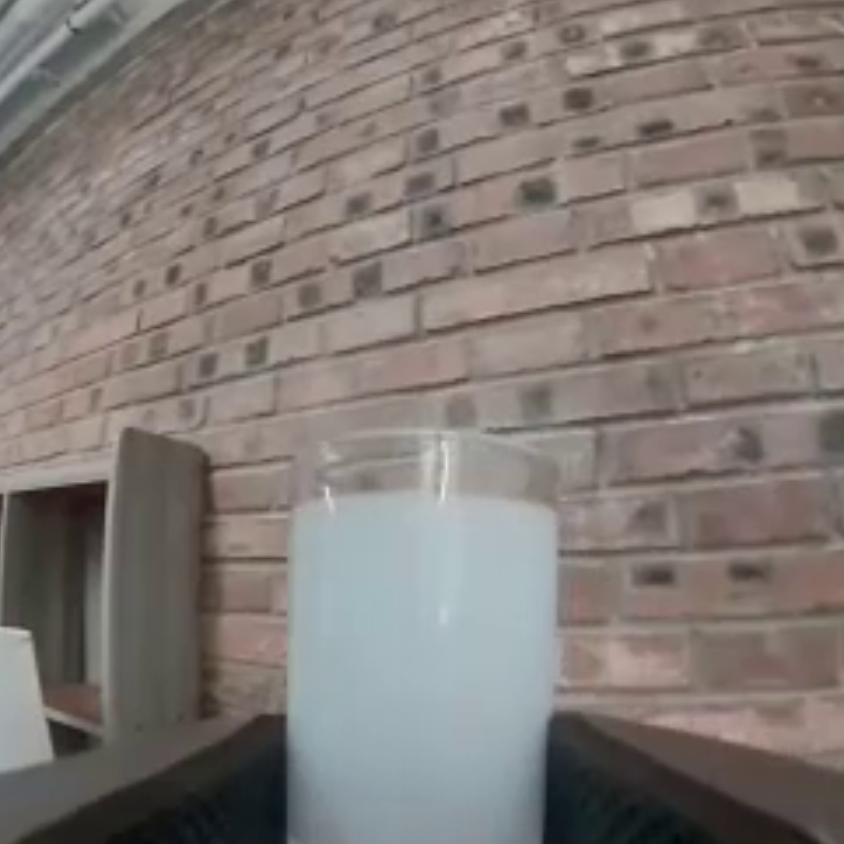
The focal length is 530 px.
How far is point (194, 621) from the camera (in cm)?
61.2
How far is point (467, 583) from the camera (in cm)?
8.8
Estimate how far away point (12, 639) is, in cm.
40.8
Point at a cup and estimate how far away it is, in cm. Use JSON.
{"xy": [422, 667], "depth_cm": 8.3}
